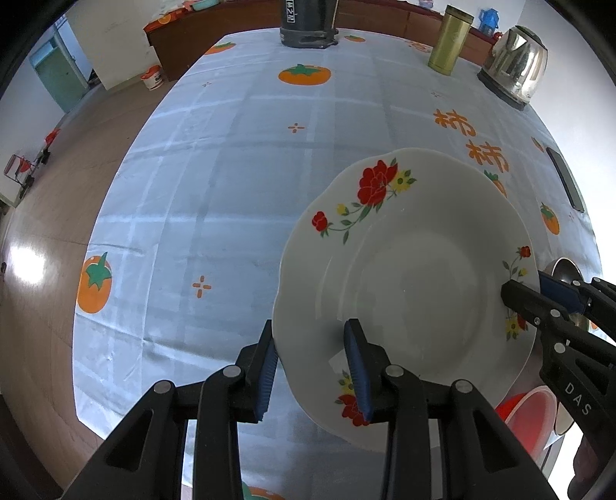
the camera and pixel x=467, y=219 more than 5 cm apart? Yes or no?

yes

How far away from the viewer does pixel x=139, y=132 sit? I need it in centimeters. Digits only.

28.7

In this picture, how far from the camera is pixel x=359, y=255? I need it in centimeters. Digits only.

12.8

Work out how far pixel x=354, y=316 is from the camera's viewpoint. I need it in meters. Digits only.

0.129

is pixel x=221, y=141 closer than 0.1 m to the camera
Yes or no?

no

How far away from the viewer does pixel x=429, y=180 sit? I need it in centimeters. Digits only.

11.8

